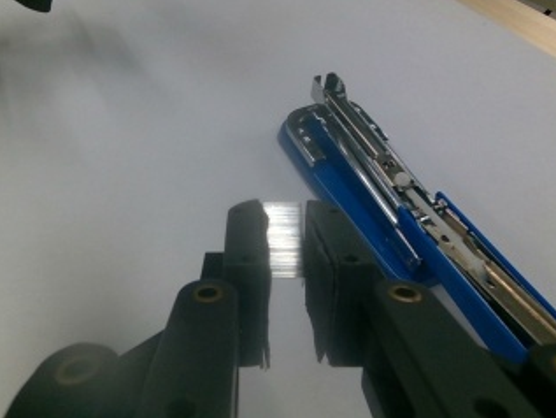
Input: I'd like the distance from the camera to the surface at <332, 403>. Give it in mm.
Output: ~159 millimetres
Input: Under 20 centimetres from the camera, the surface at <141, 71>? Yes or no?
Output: No
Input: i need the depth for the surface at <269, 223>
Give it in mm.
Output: ~99 millimetres
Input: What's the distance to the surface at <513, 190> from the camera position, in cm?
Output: ~23.5 centimetres
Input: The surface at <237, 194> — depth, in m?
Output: ~0.225 metres
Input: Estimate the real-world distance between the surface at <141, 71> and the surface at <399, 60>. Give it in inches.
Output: ~8.2 inches
